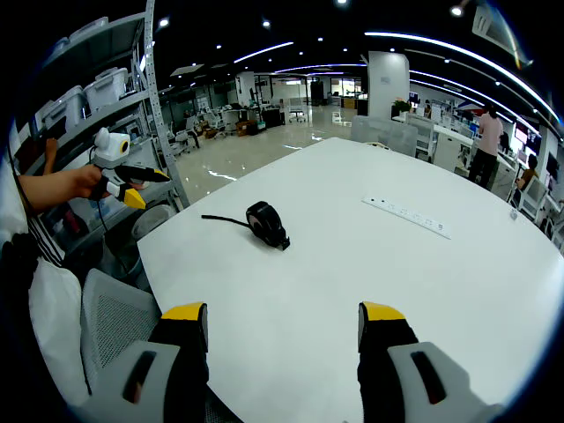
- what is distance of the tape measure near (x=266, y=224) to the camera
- It's roughly 37.8cm from the lens.
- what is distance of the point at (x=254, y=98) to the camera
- It's roughly 465.8cm from the lens.
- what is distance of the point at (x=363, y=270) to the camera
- It's roughly 33.5cm from the lens.
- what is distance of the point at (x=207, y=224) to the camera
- It's roughly 49.3cm from the lens.
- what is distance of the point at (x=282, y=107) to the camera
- It's roughly 504.8cm from the lens.
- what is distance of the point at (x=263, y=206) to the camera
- It's roughly 38.8cm from the lens.
